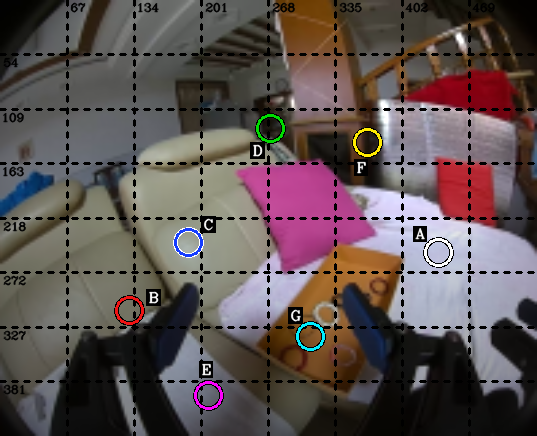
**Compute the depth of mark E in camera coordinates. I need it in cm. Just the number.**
27.3

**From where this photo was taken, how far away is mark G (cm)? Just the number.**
38.9

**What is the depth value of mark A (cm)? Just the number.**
51.4

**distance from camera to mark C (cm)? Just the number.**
54.4

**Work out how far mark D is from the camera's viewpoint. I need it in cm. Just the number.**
510.1

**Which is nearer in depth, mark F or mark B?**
mark B

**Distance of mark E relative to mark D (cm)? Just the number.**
571.4

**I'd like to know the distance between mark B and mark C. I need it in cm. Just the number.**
27.3

